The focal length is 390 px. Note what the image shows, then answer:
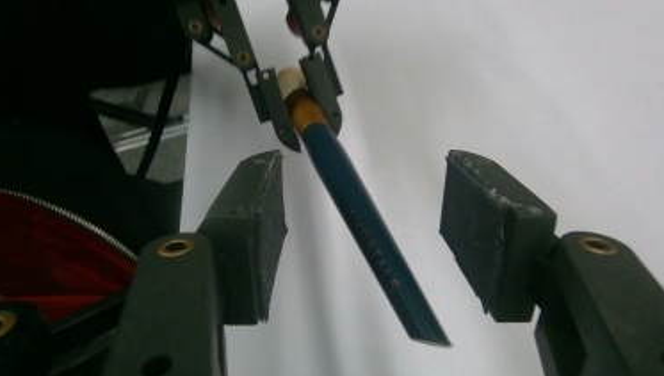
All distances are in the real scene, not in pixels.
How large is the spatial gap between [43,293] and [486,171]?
0.926ft

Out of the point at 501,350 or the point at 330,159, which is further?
the point at 501,350

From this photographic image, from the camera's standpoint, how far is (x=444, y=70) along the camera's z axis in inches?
11.95

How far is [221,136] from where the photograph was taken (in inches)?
12.37

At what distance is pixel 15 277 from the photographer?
0.804ft

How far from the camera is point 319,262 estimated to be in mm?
232

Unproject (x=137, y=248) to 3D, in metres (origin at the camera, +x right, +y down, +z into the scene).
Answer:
(-0.145, 0.045, 0.291)

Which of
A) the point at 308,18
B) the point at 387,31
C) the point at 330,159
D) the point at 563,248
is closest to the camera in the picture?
the point at 563,248

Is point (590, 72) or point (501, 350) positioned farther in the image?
point (590, 72)

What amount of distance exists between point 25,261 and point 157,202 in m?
0.105

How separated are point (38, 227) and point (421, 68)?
0.297 metres

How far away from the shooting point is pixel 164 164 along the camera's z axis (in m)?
1.202

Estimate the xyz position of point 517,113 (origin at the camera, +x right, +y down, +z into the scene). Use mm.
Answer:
(128, -52, 265)

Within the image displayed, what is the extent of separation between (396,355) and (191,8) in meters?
0.186

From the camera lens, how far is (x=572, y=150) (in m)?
0.239

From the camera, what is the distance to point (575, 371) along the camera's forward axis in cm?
6.1

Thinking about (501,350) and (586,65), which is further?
(586,65)

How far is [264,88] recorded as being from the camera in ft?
0.577

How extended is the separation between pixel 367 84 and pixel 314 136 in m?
0.168

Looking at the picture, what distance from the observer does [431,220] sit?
0.762ft

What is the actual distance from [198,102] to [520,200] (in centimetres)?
32.1

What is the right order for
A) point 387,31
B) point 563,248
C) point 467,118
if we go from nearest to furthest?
point 563,248 < point 467,118 < point 387,31

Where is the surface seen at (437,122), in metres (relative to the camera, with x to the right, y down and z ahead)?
(0.075, -0.047, 0.276)
